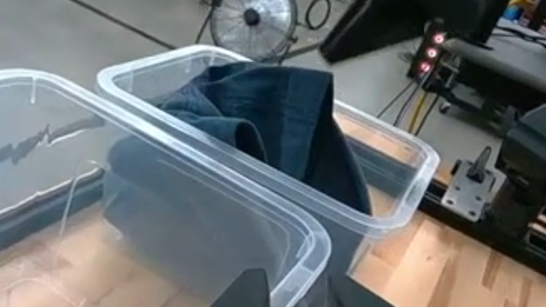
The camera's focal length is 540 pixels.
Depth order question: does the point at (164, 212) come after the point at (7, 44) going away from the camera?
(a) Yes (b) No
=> (b)
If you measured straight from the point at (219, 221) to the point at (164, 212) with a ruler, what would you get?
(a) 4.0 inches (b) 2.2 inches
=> (b)
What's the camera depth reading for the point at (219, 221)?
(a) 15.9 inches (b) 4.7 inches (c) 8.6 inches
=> (a)
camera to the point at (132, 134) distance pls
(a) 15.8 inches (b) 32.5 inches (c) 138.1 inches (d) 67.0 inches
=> (a)
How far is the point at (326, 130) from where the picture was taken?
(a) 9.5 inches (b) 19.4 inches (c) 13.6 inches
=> (b)
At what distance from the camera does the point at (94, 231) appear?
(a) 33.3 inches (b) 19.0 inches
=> (b)
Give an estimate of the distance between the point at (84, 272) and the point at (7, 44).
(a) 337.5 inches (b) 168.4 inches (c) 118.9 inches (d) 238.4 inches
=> (c)
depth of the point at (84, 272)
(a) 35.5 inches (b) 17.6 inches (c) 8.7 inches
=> (b)
